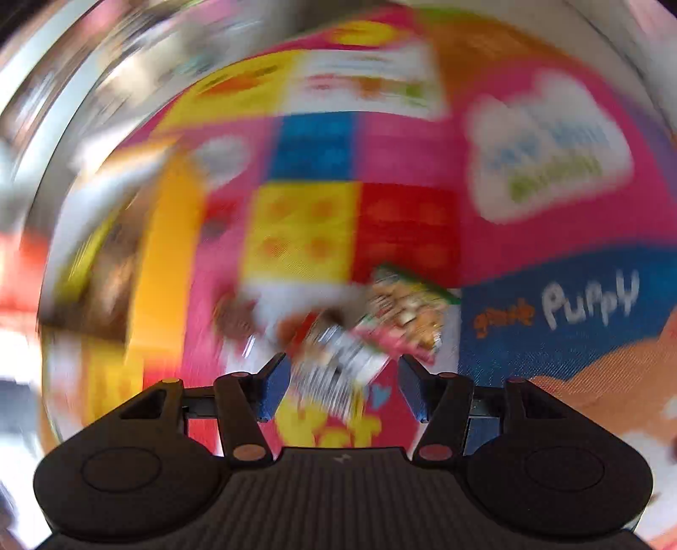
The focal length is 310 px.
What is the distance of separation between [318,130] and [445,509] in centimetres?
33.6

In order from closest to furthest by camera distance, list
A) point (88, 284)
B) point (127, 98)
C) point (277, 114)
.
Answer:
point (88, 284), point (277, 114), point (127, 98)

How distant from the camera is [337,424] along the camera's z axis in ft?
0.752

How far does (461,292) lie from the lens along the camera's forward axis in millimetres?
239

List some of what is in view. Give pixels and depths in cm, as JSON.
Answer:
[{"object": "box", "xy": [165, 254], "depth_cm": 23.4}]

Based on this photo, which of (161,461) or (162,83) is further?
(162,83)

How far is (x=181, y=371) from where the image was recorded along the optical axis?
253 millimetres

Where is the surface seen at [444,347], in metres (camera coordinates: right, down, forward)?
(0.078, 0.047, 0.230)

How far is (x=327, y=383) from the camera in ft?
0.709

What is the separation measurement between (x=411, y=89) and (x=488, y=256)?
244 millimetres

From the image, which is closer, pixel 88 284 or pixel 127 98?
pixel 88 284

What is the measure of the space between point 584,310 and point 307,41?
57.4 cm

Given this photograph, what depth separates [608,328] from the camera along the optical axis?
125 millimetres

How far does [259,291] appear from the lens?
265 mm

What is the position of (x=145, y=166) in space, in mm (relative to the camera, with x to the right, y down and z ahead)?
(-190, -115, 245)

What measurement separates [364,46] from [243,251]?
396 millimetres

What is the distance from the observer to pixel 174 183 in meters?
0.239

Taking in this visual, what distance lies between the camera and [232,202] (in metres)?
0.292
